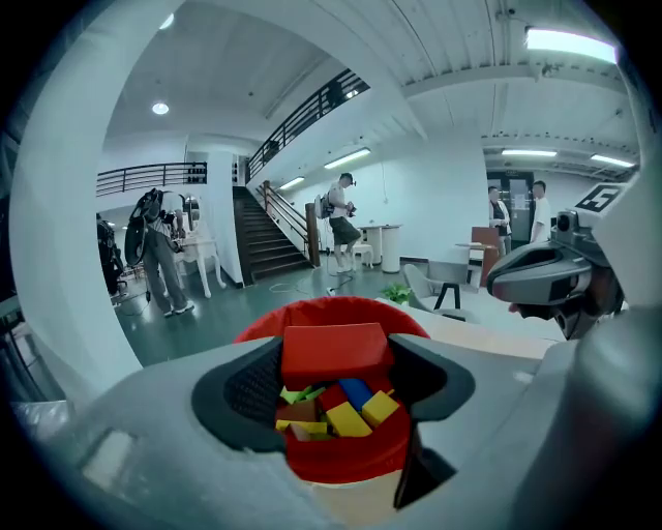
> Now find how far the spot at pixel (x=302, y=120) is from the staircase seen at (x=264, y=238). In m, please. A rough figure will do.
From the staircase seen at (x=264, y=238) to the spot at pixel (x=302, y=120) it is 2.8 m.
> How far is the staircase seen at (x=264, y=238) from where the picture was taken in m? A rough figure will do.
The depth of the staircase seen at (x=264, y=238) is 3.3 m.
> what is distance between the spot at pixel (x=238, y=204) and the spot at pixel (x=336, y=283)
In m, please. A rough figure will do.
The spot at pixel (x=238, y=204) and the spot at pixel (x=336, y=283) are 1.8 m apart.
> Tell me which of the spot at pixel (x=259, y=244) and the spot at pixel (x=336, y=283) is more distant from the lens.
Of the spot at pixel (x=259, y=244) and the spot at pixel (x=336, y=283), the camera is farther from the spot at pixel (x=259, y=244).
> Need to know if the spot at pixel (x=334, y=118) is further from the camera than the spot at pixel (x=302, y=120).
no
